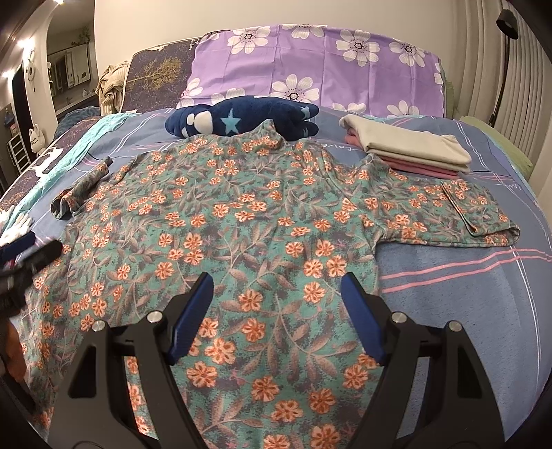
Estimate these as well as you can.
Query: Depth estimate for the point at x=214, y=342, please. Say it as you would aloud.
Result: thirteen centimetres
Query: Is it the purple flowered pillow seen at x=317, y=59 or the navy star-print plush seen at x=242, y=119 that's farther from the camera?
Result: the purple flowered pillow
Query: Distance from camera: which is greater, the point at x=270, y=178 or the point at x=220, y=389?
Result: the point at x=270, y=178
Query: Which is more close to camera, the point at x=265, y=322 or the point at x=135, y=227?
Result: the point at x=265, y=322
